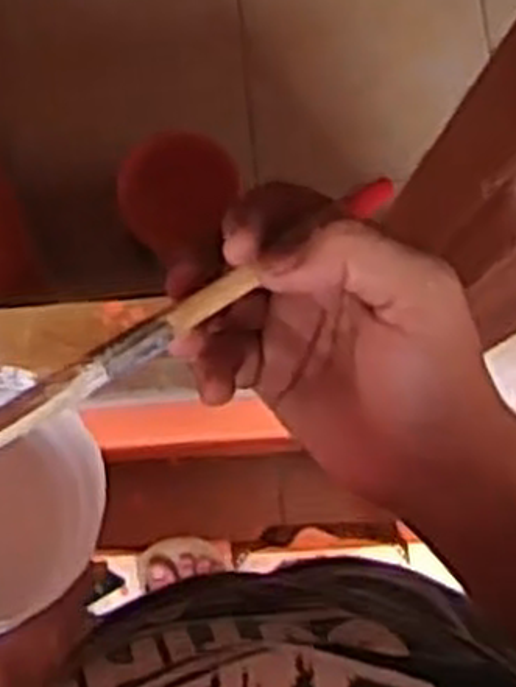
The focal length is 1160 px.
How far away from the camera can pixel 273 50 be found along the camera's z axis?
1923 mm

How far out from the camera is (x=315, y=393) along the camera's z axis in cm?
42.0

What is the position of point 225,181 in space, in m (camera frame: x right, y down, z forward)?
(-0.044, -0.224, 1.596)

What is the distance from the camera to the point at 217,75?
185.4cm

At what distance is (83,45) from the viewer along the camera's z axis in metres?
1.872

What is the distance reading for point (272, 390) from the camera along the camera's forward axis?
16.73 inches

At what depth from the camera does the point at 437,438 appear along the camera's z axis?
383 millimetres

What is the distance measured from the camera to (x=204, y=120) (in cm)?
185.2

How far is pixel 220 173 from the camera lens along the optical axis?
1.597 m

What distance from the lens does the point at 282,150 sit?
1.954 meters

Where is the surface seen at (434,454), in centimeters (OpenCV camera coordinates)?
(5.5, 3.4, 38.6)

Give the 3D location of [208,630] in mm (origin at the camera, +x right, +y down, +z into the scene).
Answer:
(-19, 103, 444)
